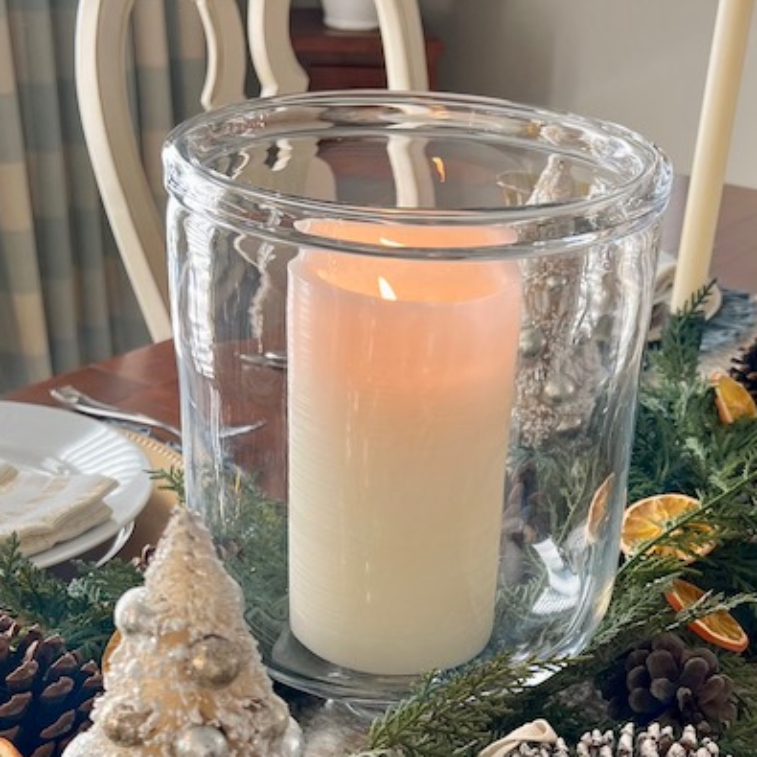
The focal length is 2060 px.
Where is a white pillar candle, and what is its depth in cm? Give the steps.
Location: (397, 449)
Opposite edges: (389, 675), (405, 227)
Size in the image = √((405 − 389)² + (675 − 227)²) = 448 px
True size ≈ 17.6 cm
Distance = focal length × true size / size in the image = 2060 × 17.6 / 448 = 80.9 cm
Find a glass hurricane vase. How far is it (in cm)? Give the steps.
Location: (412, 372)
Opposite edges: (401, 96), (407, 688)
Size in the image = √((407 − 401)² + (688 − 96)²) = 592 px
True size ≈ 23.8 cm
Distance = focal length × true size / size in the image = 2060 × 23.8 / 592 = 82.8 cm
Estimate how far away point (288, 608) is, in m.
0.86
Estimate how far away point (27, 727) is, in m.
0.77
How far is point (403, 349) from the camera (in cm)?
78.8
